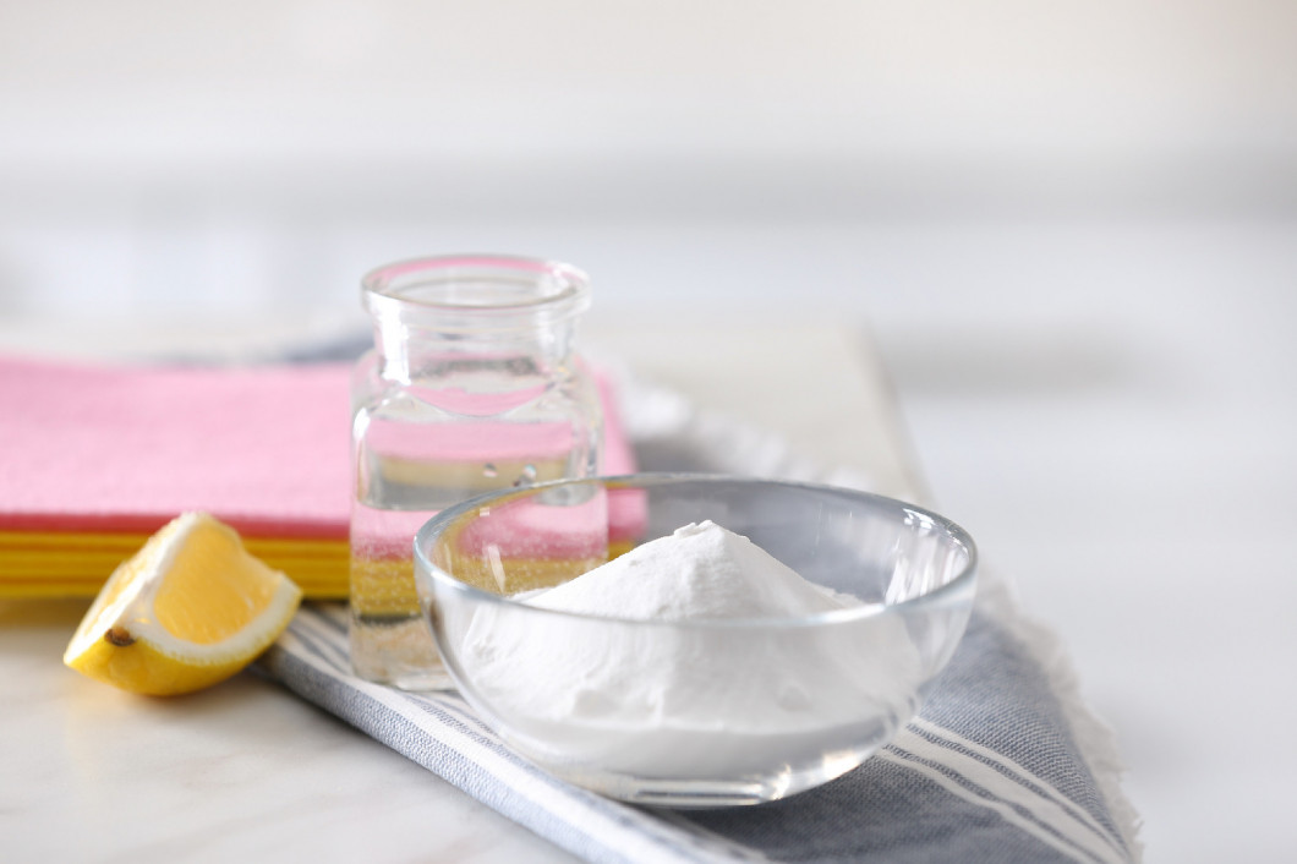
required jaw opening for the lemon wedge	3.9cm
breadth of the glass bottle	6.3cm
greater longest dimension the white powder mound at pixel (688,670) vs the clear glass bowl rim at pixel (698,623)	the clear glass bowl rim
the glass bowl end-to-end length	10.7cm
